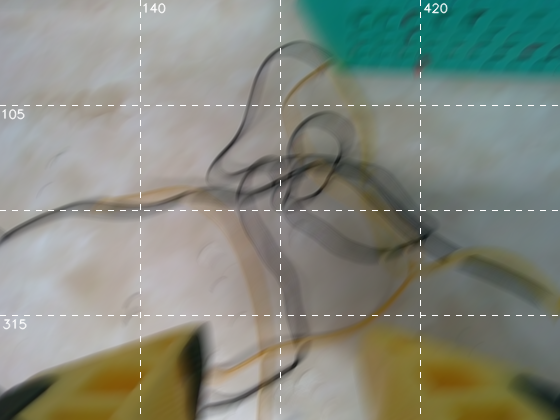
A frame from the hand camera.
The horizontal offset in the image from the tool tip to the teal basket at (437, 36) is 68mm to the right.
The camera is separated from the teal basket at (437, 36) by 147mm.
